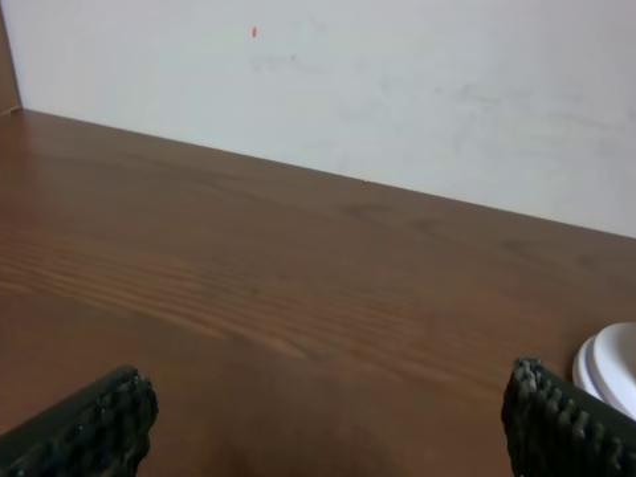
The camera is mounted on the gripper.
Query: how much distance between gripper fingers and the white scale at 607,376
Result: The straight-line distance between the gripper tips and the white scale at 607,376 is 0.297 metres.
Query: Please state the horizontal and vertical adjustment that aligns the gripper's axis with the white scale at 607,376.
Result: The in-plane displacement from the gripper axis to the white scale at 607,376 amounts to 0.199 metres right and 0.151 metres down.
